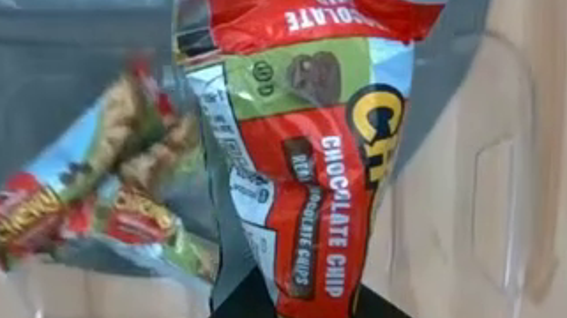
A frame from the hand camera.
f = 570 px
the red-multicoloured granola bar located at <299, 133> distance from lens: 8 centimetres
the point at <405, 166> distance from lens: 36 centimetres
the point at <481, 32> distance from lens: 37 centimetres
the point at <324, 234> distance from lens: 8 centimetres
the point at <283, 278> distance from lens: 8 centimetres
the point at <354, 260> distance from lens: 8 centimetres
